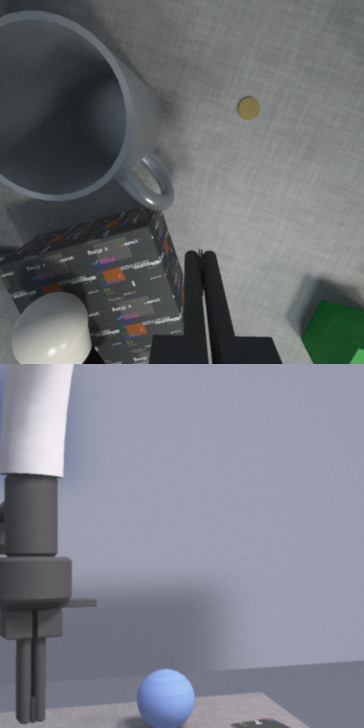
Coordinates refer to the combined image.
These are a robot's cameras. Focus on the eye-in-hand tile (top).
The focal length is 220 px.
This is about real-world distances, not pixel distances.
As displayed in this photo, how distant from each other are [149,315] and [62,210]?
0.128 meters

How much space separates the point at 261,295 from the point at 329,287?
6.8 cm

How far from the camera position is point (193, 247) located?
8.88 inches

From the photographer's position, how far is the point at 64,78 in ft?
0.509

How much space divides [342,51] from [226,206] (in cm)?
15.8

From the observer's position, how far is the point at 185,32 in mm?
181

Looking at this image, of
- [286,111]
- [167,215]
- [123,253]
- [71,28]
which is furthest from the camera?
[167,215]

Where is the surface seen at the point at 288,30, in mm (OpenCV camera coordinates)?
(84, -120, 178)

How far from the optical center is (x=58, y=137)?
16.6 cm

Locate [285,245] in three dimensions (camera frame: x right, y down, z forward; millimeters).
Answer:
(102, 63, 220)

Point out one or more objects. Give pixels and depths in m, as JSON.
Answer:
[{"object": "cube", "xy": [335, 334], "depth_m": 0.204}, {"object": "bulb", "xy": [54, 332], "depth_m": 0.143}, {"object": "coin", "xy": [248, 109], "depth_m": 0.191}, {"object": "box", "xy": [107, 279], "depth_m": 0.176}, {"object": "mug", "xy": [73, 114], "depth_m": 0.190}]

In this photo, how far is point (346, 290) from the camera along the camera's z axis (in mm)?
229

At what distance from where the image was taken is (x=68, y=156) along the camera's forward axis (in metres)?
0.164

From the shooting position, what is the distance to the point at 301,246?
0.220m

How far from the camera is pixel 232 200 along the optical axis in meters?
0.212

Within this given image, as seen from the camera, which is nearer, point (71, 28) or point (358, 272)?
point (71, 28)

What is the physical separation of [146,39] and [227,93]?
7.9 centimetres

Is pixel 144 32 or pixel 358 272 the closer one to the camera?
pixel 144 32
